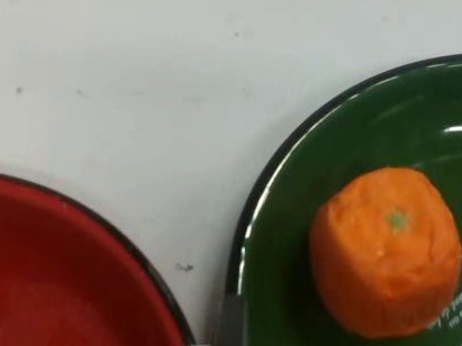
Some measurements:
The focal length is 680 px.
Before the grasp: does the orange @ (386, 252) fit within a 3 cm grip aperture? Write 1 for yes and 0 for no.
0
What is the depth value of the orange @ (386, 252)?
24.3 cm
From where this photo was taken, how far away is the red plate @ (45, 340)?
28.0 cm
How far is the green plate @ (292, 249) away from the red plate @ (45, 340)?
10.8 cm
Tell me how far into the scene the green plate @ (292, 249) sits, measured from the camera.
28.4 cm
